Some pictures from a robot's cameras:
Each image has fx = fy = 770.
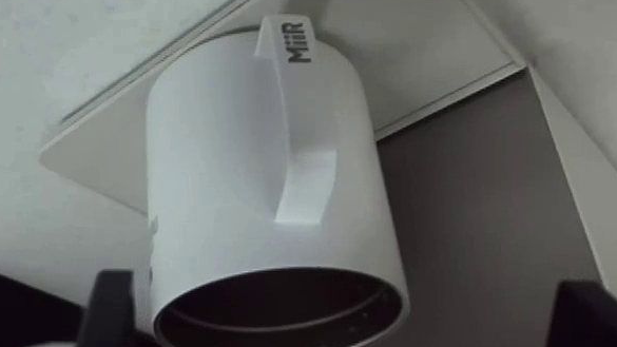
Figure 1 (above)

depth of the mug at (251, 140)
It's 23.9 cm away.
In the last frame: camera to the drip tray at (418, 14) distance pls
Maybe 28.5 cm.
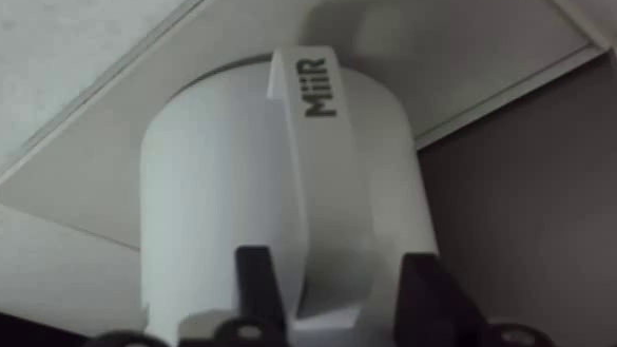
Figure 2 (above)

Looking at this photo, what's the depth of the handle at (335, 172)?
That's 18.4 cm.
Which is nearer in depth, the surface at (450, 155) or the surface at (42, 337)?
The surface at (450, 155).
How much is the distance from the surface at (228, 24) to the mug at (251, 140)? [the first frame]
The distance is about 6.1 cm.
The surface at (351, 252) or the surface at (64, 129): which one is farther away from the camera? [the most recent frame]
the surface at (64, 129)
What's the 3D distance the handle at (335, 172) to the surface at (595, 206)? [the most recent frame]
roughly 8.1 cm
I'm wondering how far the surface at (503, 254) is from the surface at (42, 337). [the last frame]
Close to 27.4 cm.
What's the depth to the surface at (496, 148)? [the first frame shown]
That's 30.8 cm.
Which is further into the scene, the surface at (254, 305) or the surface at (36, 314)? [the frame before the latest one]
That's the surface at (36, 314).
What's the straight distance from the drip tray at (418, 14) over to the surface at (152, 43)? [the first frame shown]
Looks like 10.2 cm.
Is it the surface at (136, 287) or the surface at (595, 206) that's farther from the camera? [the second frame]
It would be the surface at (136, 287).
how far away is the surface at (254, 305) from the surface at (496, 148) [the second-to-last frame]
The distance is about 11.0 cm.
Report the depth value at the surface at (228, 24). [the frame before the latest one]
Approximately 28.1 cm.
